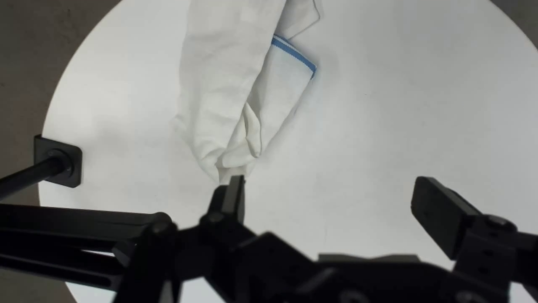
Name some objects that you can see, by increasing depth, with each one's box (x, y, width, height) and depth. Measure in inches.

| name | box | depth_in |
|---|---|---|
| white cloth | [177, 0, 142, 183] | 17.9 |
| black metal clamp | [0, 135, 82, 65] | 20.6 |

